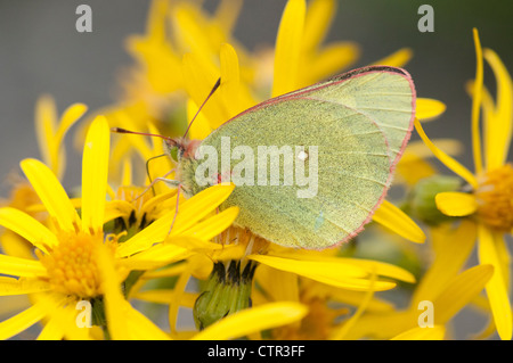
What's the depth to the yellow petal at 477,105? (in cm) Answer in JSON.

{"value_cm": 12.1}

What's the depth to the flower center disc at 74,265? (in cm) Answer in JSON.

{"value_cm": 10.5}

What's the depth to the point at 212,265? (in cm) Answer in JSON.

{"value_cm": 11.0}

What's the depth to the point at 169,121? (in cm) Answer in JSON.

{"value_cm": 15.7}

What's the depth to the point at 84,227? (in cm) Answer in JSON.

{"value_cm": 11.1}

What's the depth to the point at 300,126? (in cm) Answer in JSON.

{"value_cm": 11.5}

